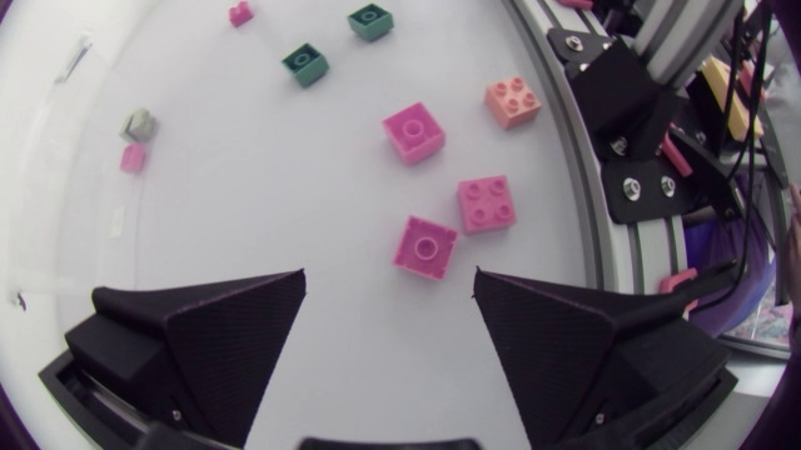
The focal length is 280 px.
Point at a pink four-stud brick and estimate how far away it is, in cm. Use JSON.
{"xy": [484, 198], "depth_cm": 16.7}
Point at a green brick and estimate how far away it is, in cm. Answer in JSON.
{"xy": [307, 64], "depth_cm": 22.2}
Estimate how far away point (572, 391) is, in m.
0.04
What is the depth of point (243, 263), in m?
0.20
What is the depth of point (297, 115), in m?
0.23
